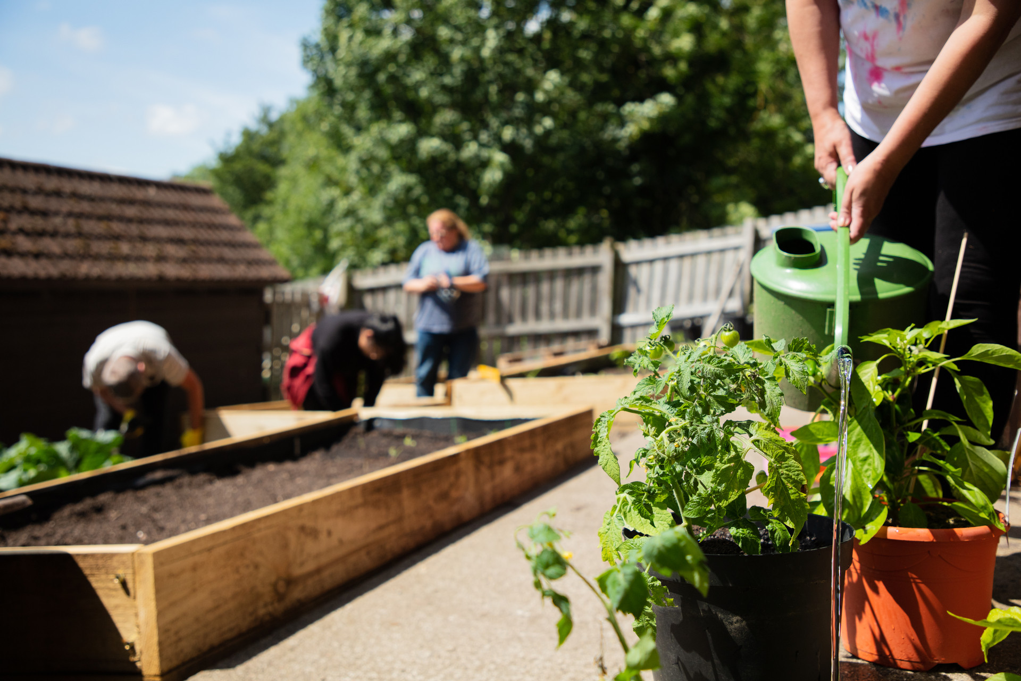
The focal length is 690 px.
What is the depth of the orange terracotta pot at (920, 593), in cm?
130.9
